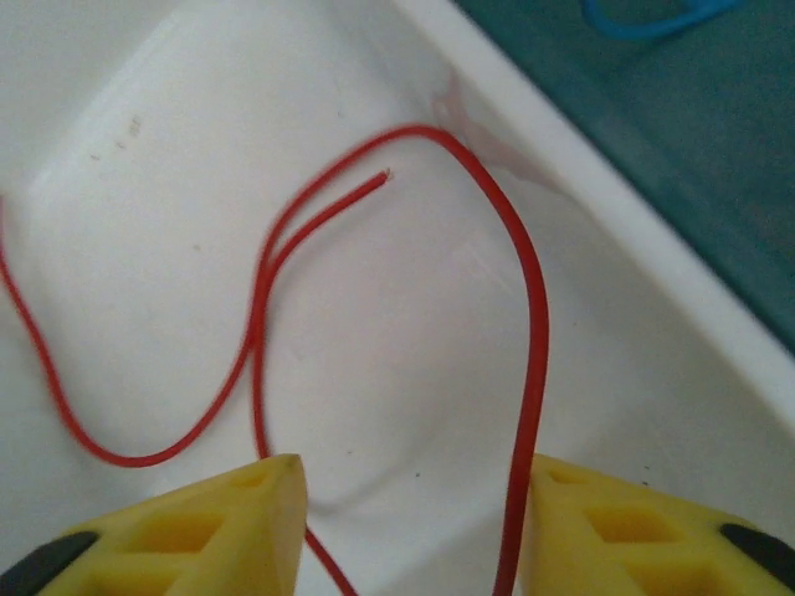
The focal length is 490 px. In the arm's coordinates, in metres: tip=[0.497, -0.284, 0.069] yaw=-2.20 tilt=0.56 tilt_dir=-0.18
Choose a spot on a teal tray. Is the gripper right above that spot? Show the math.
Teal tray: pixel (688, 111)
Where the gripper would land: (445, 432)
Gap right in the image ≈ 0.060 m
Gap up in the image ≈ 0.079 m
Image right, in the arm's axes = (cos(yaw), sin(yaw)) = (cos(-2.20), sin(-2.20)) = (-0.589, -0.808)
Image up, in the arm's axes = (-sin(yaw), cos(yaw)) = (0.808, -0.589)
Move = gap right * image right + gap up * image up = 0.060 * (-0.589, -0.808) + 0.079 * (0.808, -0.589) = (0.028, -0.095) m
Goal = tip + move = (0.497, -0.284) + (0.028, -0.095) = (0.525, -0.379) m
Distance to move = sqrt(0.028^2 + (-0.095)^2) = 0.099 m
Lined up (within 0.02 m)? 0.099 >= 0.02, so no
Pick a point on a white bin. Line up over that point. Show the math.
White bin: pixel (164, 123)
Where the gripper would land: (445, 432)
Gap right in the image ≈ -0.088 m
Gap up in the image ≈ 0.094 m
Image right, in the arm's axes = (cos(yaw), sin(yaw)) = (cos(-2.20), sin(-2.20)) = (-0.589, -0.808)
Image up, in the arm's axes = (-sin(yaw), cos(yaw)) = (0.808, -0.589)
Move = gap right * image right + gap up * image up = -0.088 * (-0.589, -0.808) + 0.094 * (0.808, -0.589) = (0.128, 0.016) m
Goal = tip + move = (0.497, -0.284) + (0.128, 0.016) = (0.625, -0.268) m
Distance to move = sqrt(0.128^2 + 0.016^2) = 0.129 m
Lined up before moving (within 0.02 m)? 0.129 >= 0.02, so no
